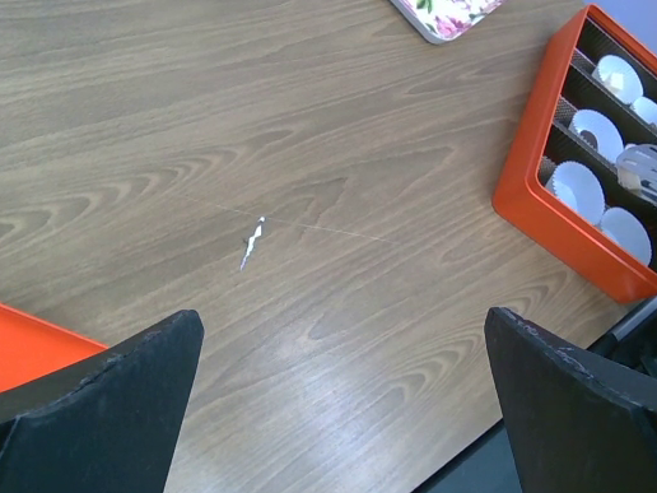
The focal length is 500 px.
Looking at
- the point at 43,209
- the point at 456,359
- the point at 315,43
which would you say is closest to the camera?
the point at 43,209

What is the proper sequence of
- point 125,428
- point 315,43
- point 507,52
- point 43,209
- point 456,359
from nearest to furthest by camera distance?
point 125,428
point 43,209
point 456,359
point 315,43
point 507,52

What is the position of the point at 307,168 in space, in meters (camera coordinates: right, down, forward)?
(-0.018, -0.067, 0.433)

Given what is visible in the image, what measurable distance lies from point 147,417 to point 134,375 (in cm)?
1.2

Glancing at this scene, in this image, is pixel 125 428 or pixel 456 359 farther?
pixel 456 359

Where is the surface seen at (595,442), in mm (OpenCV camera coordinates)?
(46, 34, 82)

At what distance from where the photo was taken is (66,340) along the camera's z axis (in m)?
0.32

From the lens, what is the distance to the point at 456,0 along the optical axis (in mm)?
589

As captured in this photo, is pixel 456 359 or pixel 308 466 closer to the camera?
pixel 308 466

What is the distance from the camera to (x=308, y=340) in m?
0.38

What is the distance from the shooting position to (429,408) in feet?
1.31

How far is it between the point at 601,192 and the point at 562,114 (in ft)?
0.40

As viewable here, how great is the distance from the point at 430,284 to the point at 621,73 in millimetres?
419

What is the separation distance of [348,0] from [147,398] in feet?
1.67

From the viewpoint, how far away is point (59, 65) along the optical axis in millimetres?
382

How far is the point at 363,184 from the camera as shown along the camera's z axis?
450 mm

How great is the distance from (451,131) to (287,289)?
0.837ft

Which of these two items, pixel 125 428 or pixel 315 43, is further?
pixel 315 43

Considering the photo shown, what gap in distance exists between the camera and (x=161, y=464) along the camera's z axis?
11.9 cm

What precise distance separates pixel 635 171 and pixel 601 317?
15.6 cm

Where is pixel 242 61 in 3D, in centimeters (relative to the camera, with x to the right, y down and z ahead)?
(-7.6, -16.3, 44.6)

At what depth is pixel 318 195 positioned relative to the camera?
428mm

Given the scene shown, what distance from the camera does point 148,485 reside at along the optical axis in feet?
0.37
